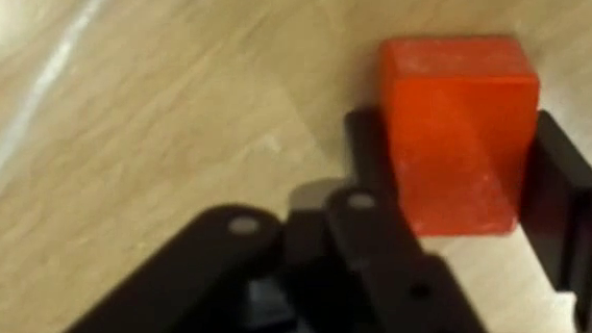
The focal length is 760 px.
<question>Camera-to-red-orange block near (459, 147) range?
[1] 262 mm [2] 472 mm [3] 145 mm</question>
<answer>[3]</answer>
<question>how far between the red-orange block near (459, 147) and the spot at (455, 323)
[1] 61 mm [2] 89 mm</question>
<answer>[1]</answer>
<question>How far into the scene is the spot at (287, 296), counting from the camera?
[1] 119 mm [2] 41 mm [3] 70 mm</question>
<answer>[1]</answer>
<question>Which is the more faraway one, the spot at (455, 323) or the spot at (69, 48)?
[1] the spot at (455, 323) [2] the spot at (69, 48)</question>
<answer>[2]</answer>
<question>If I'm looking through this camera, how far away is the spot at (94, 260)?
[1] 185 mm [2] 329 mm</question>
<answer>[1]</answer>
<question>How far is the spot at (68, 80) from me, looking through this camera?
[1] 161 mm [2] 273 mm</question>
<answer>[1]</answer>
